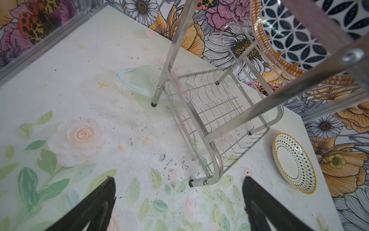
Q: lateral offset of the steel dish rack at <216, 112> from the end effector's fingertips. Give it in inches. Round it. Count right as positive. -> +6
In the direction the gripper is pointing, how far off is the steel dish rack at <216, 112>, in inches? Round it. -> 15
